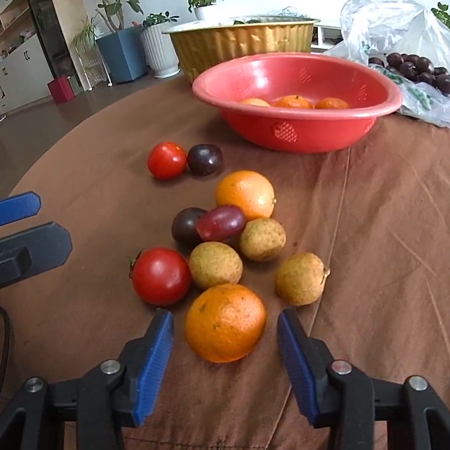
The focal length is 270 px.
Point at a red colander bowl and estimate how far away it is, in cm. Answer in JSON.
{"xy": [268, 76], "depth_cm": 27.5}
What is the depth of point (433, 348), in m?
0.107
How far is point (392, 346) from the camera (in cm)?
11.4
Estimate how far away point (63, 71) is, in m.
2.206
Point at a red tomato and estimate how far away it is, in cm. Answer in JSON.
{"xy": [161, 277], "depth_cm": 13.4}
